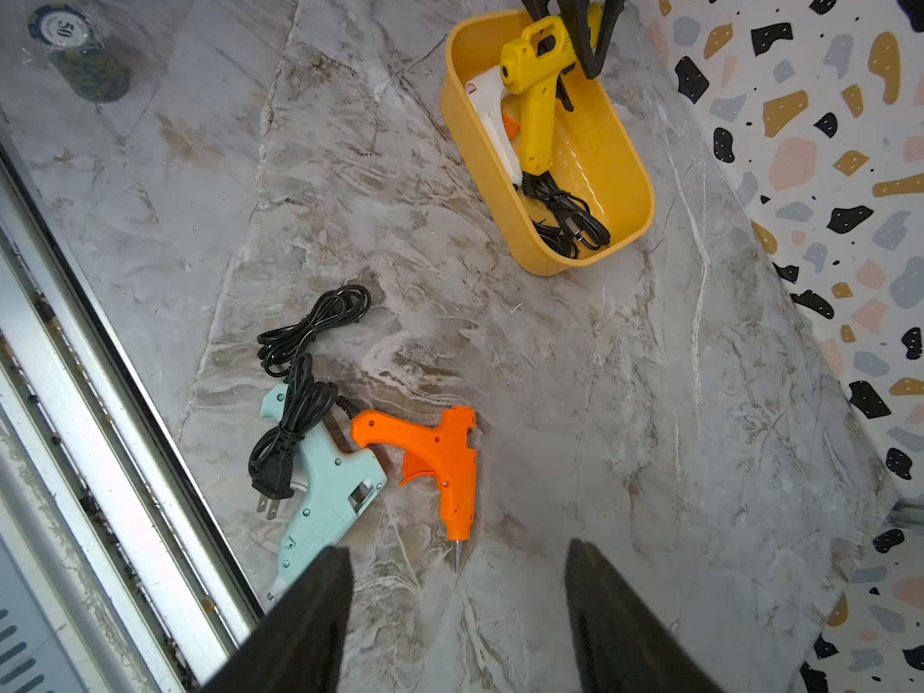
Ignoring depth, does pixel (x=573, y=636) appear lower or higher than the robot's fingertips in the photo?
lower

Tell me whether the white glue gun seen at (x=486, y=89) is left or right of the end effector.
right

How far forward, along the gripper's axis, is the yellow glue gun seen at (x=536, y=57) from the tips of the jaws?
approx. 33.8cm

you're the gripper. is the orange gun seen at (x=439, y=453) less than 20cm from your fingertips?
no

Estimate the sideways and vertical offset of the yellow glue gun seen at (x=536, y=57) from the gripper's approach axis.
right 6.2cm / up 14.0cm

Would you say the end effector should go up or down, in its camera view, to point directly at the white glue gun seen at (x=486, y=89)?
up

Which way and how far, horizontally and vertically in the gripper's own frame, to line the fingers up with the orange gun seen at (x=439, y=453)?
left 1.9cm / down 13.7cm

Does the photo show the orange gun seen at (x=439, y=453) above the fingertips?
yes

